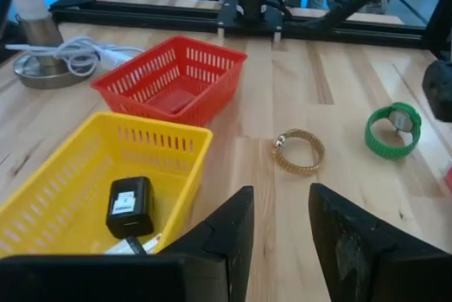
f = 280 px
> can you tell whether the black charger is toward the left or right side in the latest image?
Left
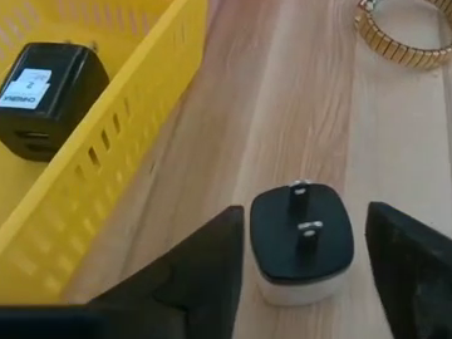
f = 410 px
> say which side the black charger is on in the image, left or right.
Left
